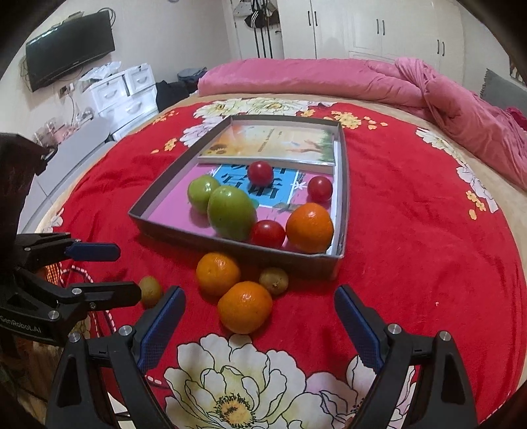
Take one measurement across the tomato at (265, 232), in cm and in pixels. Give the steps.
Real span ≈ 2.8 cm
Edge pixels: (251, 230), (285, 236)
Span in the image = √((285 − 251)² + (236 − 230)²) = 35 px
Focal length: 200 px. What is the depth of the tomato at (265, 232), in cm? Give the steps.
Depth = focal length × real span / span in the image = 200 × 2.8 / 35 = 16.0 cm
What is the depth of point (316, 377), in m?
0.109
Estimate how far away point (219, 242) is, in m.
0.158
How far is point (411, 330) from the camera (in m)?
0.114
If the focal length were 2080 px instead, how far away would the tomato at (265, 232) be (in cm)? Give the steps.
Depth = focal length × real span / span in the image = 2080 × 2.8 / 35 = 166.4 cm
